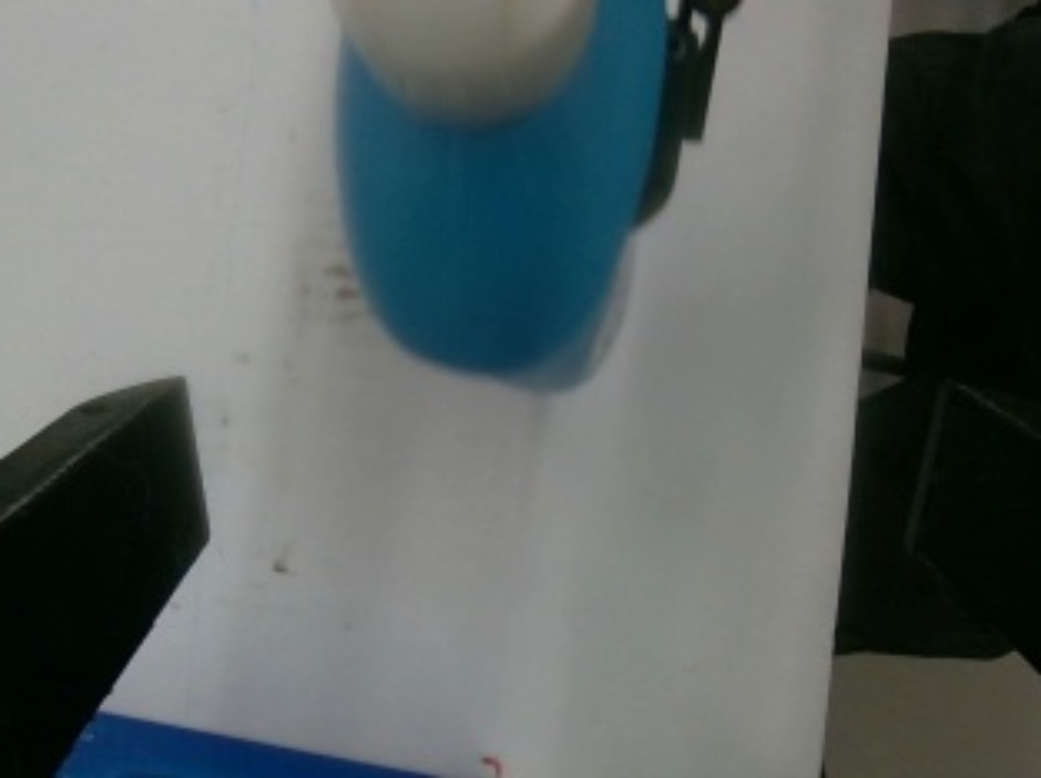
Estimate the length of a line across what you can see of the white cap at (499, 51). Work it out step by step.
Physical size ≈ 2.8 cm
Endpoints: (360, 51), (583, 51)
Size in the image = 583 − 360 = 223 px
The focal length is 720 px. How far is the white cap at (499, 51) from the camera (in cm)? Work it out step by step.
Distance from the camera = focal length × physical size / size in the image = 720 × 2.8 / 223 = 9.0 cm
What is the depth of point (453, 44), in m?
0.085
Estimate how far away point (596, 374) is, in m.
0.335
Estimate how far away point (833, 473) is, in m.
0.323
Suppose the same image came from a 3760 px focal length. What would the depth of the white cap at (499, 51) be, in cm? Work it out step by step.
Distance from the camera = focal length × physical size / size in the image = 3760 × 2.8 / 223 = 47.2 cm
